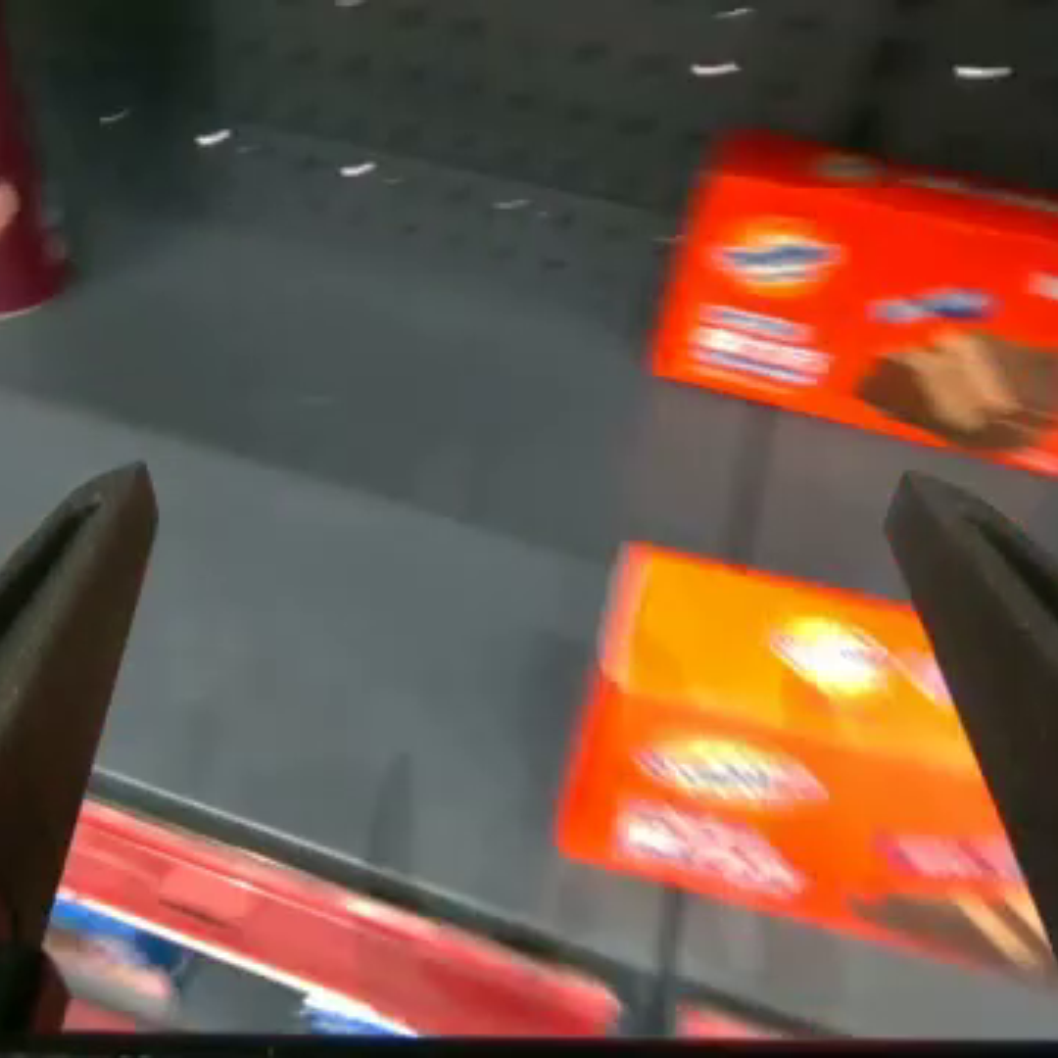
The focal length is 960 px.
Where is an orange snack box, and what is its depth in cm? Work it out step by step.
Location: (944, 310)
Opposite edges: (910, 439), (975, 183)
Span in pixels = sqrt((975 - 910)^2 + (439 - 183)^2) = 264 px
True span: about 10.3 cm
Distance = focal length * true span / span in pixels = 960 * 10.3 / 264 = 37.5 cm
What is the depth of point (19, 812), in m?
0.083
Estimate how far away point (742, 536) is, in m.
0.359
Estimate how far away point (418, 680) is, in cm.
31.9
